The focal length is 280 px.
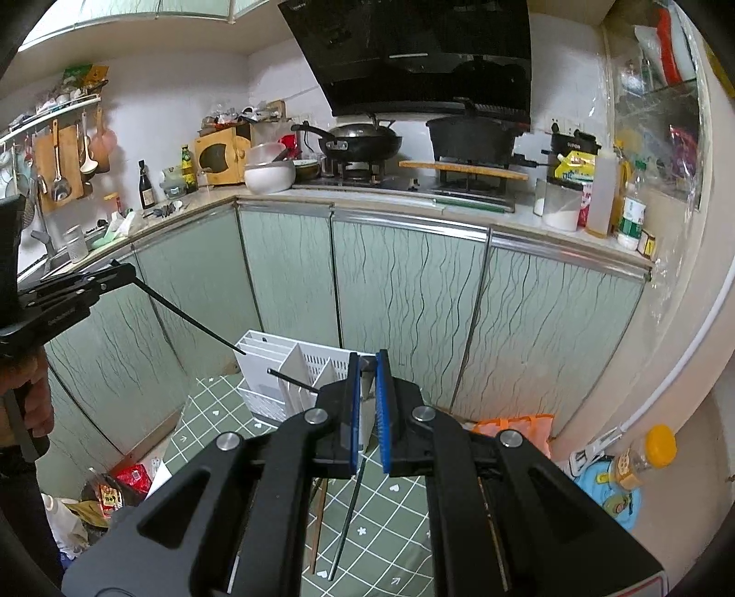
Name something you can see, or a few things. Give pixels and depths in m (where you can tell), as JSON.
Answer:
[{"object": "orange bag", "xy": [516, 424]}, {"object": "green tiled mat", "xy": [381, 519], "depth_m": 0.349}, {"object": "black chopstick", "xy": [193, 319]}, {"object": "white slotted utensil holder", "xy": [294, 372]}]

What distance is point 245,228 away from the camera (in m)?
1.022

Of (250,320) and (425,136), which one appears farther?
(250,320)

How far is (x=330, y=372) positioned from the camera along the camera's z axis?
46.1 cm

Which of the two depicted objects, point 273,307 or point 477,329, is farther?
point 273,307

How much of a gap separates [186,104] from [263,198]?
91.2 centimetres

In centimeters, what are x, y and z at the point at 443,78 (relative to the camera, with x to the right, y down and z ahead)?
(29.9, -82.7, 81.8)

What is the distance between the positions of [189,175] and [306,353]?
1.299 meters

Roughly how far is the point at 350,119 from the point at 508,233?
1.010 meters

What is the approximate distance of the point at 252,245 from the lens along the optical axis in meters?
1.049

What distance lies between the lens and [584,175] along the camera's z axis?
589 mm

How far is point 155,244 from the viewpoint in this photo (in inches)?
28.62

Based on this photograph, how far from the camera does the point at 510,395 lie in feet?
2.510

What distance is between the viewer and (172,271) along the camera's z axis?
809 mm

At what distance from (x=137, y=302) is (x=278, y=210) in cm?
58.2

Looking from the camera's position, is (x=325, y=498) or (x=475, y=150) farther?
(x=475, y=150)

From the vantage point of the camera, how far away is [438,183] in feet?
3.039

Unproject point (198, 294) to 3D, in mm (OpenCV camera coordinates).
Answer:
(-628, 2, 938)
